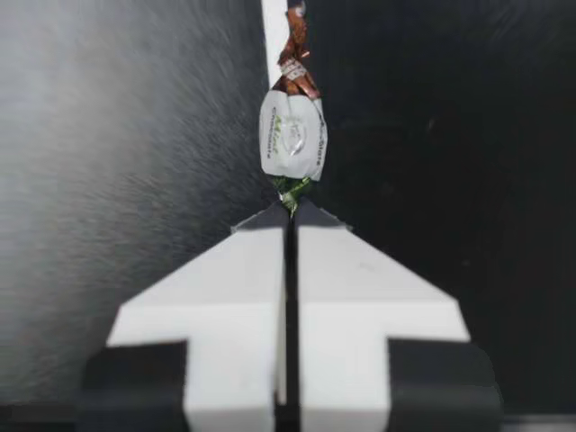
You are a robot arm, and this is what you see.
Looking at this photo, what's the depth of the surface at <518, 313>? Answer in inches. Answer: Roughly 8.9 inches.
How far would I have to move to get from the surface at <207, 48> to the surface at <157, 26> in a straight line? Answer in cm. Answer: I get 2.0 centimetres.
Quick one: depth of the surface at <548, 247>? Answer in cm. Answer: Depth: 22.1 centimetres.
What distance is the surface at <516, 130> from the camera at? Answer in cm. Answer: It's roughly 21.4 centimetres from the lens.
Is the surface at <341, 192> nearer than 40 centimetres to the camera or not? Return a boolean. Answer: True
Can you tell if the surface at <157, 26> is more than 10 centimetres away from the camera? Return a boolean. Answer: True
